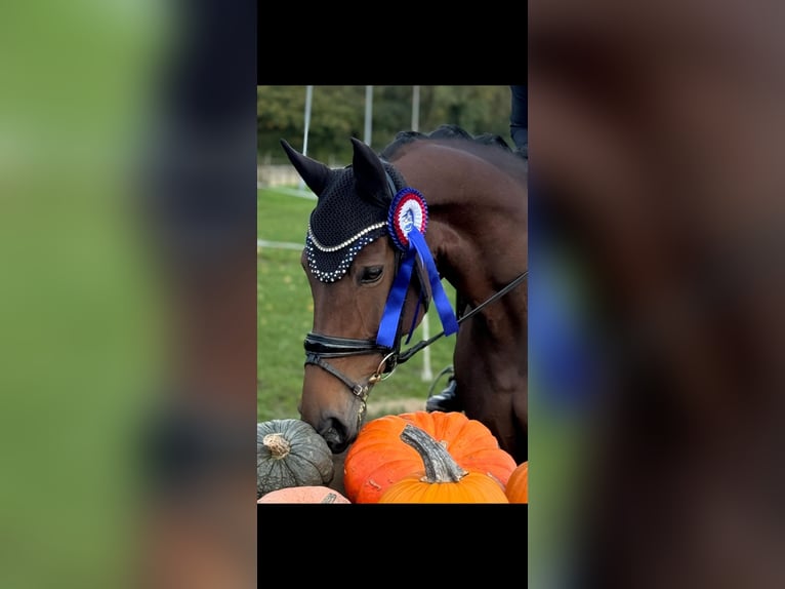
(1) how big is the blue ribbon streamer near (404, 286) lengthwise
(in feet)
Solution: Approximately 0.8 ft.
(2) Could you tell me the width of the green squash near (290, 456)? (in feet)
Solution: Approximately 0.5 ft.
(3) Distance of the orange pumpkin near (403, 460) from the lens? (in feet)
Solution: Approximately 9.0 ft.
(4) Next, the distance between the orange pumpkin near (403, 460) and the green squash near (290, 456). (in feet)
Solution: Approximately 0.8 ft.
